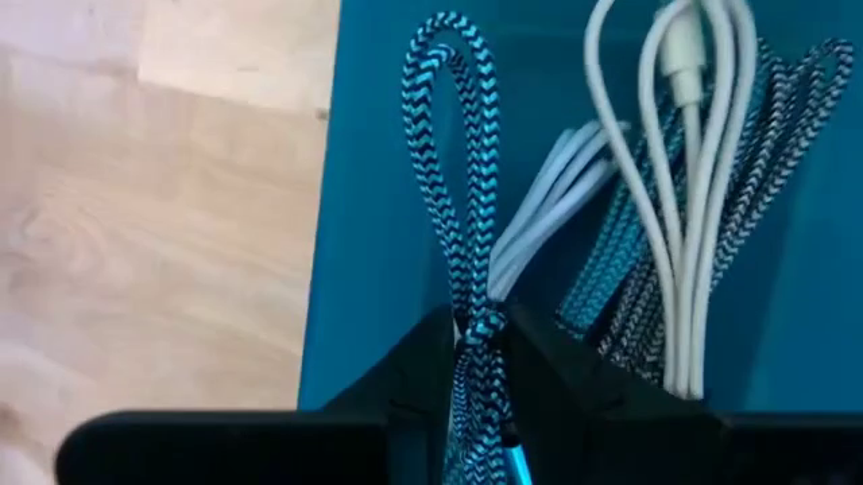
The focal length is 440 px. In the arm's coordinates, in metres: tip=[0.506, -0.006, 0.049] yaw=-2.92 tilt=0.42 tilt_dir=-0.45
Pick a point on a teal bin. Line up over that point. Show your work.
Teal bin: at (786, 315)
Going straight down, the gripper lands at: (473, 318)
Error right in the picture ~ 0.082 m
Error up in the picture ~ -0.003 m
Picture right, in the arm's axes = (cos(yaw), sin(yaw)) = (cos(-2.92), sin(-2.92)) = (-0.976, -0.220)
Picture up, in the arm's axes = (-sin(yaw), cos(yaw)) = (0.220, -0.976)
Move = error right * picture right + error up * picture up = 0.082 * (-0.976, -0.220) + (-0.003) * (0.220, -0.976) = (-0.081, -0.015) m
Goal = tip + move = (0.506, -0.006) + (-0.081, -0.015) = (0.425, -0.021) m
Distance to move = sqrt((-0.081)**2 + (-0.015)**2) = 0.082 m
Lined up before the move (within 0.02 m)? 0.082 >= 0.02, so no
